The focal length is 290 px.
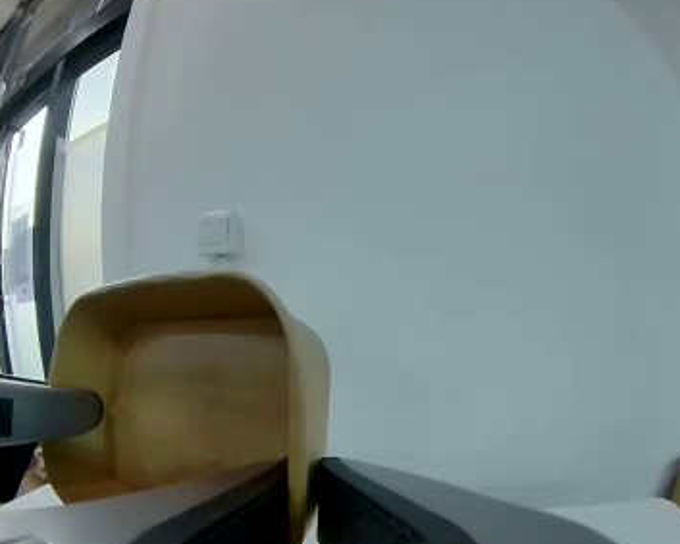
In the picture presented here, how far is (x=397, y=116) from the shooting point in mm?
522

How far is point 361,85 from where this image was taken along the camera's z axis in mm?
536

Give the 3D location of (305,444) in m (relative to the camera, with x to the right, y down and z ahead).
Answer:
(-0.011, 0.055, 0.082)

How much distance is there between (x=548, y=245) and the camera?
0.466 metres

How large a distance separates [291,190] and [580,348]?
61.4 centimetres

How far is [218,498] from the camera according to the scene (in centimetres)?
6.1

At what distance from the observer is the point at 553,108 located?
18.59 inches

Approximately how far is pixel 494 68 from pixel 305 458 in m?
0.694

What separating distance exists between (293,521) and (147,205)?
732 mm

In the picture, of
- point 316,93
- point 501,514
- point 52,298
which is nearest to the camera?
point 501,514

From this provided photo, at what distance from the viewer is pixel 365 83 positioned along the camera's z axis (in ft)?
1.753

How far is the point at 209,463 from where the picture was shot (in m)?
0.119

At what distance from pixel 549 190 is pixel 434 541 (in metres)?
0.592

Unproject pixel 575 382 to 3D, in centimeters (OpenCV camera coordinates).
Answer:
(44.3, 18.9, 44.0)

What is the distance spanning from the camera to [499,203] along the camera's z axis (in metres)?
0.485

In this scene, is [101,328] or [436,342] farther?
[436,342]

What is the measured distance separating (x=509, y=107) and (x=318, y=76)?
14.54 inches

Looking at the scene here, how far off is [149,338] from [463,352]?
481 mm

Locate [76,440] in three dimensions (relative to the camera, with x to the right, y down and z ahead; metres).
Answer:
(-0.162, 0.098, 0.119)

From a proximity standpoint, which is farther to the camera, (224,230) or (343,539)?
(224,230)

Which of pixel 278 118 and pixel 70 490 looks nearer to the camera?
pixel 70 490

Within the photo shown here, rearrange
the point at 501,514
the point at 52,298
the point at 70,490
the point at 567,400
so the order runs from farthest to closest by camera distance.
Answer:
1. the point at 52,298
2. the point at 567,400
3. the point at 70,490
4. the point at 501,514

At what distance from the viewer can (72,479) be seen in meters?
0.107
